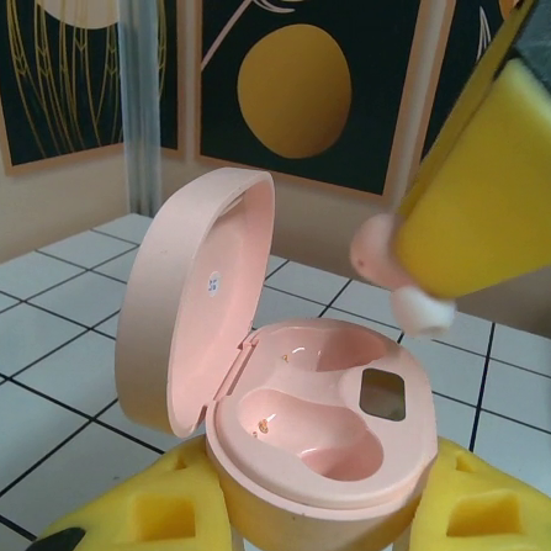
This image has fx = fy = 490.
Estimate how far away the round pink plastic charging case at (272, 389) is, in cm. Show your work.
Physical size ≈ 5.8 cm
Opposite edges: (148, 232), (392, 540)
Size in the image = √((392 − 148)² + (540 − 232)²) = 393 px
Depth = focal length × physical size / size in the image = 490 × 5.8 / 393 = 7.2 cm
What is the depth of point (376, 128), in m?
0.671
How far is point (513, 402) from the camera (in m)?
0.498
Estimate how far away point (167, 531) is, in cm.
7.1
